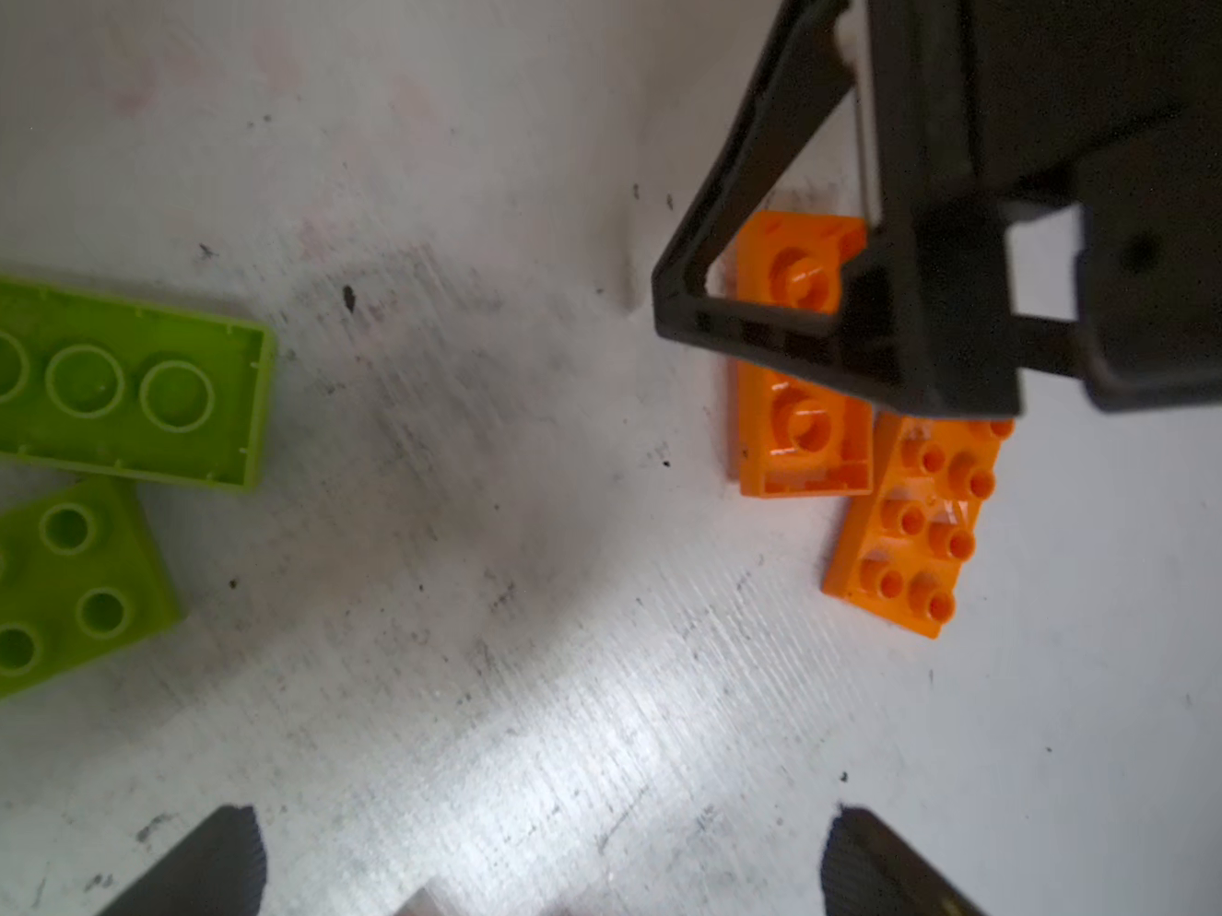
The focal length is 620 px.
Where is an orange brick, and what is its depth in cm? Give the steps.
Pixel: (907, 544)
Opposite edges: (870, 495), (974, 530)
Span in pixels = sqrt((974 - 870)**2 + (530 - 495)**2) = 110 px
Real span ~ 2.9 cm
Depth = focal length * real span / span in pixels = 620 * 2.9 / 110 = 16.3 cm
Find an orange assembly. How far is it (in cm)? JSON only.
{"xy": [802, 425], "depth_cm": 15.2}
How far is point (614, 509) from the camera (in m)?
0.151
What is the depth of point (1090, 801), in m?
0.188
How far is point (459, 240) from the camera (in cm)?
14.1
